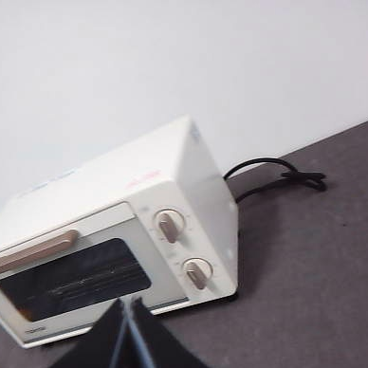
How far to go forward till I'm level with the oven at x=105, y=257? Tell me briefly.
The approach depth from the fingertips to the oven at x=105, y=257 is about 38.7 cm.
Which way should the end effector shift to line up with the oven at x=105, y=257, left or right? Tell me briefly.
From the hand's current position, the oven at x=105, y=257 is to the left.
